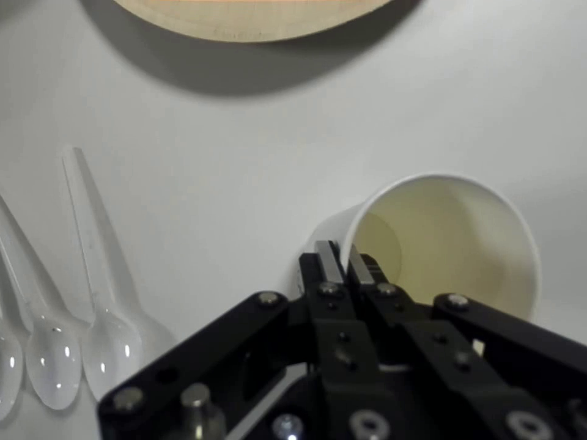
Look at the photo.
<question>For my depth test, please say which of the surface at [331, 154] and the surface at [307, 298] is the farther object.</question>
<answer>The surface at [331, 154].</answer>
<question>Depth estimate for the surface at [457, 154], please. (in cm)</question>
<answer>About 26.8cm.</answer>
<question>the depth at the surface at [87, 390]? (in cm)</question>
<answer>About 27.7cm.</answer>
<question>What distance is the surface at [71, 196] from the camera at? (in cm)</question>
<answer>About 27.6cm.</answer>
